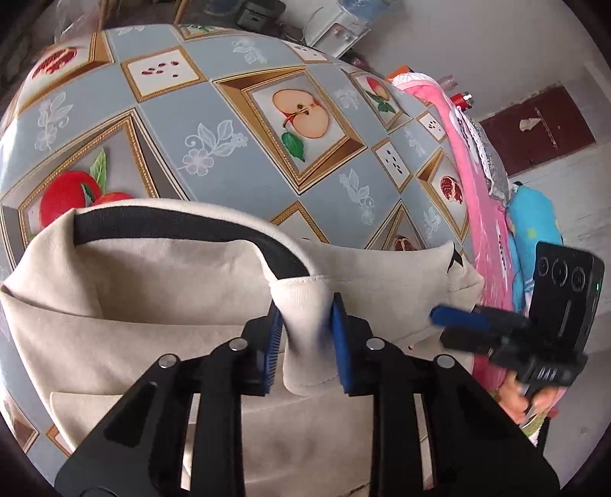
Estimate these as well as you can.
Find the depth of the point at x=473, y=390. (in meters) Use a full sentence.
The range from the camera to the point at x=473, y=390 is 0.048 m.
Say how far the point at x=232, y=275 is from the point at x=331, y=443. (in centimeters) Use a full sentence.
The distance of the point at x=232, y=275 from the point at x=331, y=443 is about 15.2 cm.
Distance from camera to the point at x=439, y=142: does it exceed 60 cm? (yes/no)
no
